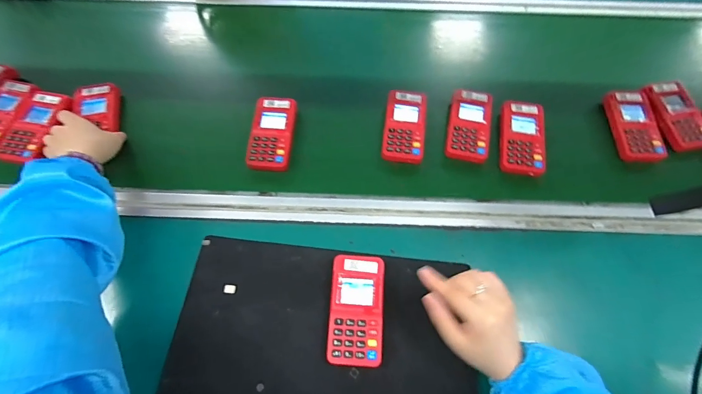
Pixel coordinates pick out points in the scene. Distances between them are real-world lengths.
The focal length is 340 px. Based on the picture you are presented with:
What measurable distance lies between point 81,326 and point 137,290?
16.3 centimetres

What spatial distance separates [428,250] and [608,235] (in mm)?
257

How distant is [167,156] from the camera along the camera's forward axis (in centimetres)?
56.8

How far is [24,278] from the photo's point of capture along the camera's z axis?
28.1cm

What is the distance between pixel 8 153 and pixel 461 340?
67.0cm

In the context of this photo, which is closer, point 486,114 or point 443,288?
point 443,288

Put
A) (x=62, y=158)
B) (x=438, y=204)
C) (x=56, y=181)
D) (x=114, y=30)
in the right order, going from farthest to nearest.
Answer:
(x=114, y=30)
(x=438, y=204)
(x=62, y=158)
(x=56, y=181)

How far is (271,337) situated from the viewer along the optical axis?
414 mm

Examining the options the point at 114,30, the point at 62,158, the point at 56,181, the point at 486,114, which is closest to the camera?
the point at 56,181

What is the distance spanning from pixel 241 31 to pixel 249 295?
1.841 ft

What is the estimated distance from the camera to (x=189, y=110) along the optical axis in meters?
0.633

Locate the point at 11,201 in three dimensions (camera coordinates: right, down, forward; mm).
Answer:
(-331, 4, 331)

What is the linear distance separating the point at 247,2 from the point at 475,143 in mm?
530

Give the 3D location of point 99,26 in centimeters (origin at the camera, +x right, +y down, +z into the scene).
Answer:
(-56.2, -38.1, 75.9)

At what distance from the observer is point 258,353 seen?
1.344 ft

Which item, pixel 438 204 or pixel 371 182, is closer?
pixel 438 204

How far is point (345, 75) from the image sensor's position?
2.822 feet

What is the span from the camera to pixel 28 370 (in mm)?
233

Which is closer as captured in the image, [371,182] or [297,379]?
[297,379]

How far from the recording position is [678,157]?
1.837 ft

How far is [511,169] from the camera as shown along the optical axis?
19.94 inches

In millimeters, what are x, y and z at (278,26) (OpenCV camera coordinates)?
(-153, -362, 721)

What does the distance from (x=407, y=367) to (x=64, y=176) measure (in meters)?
0.417
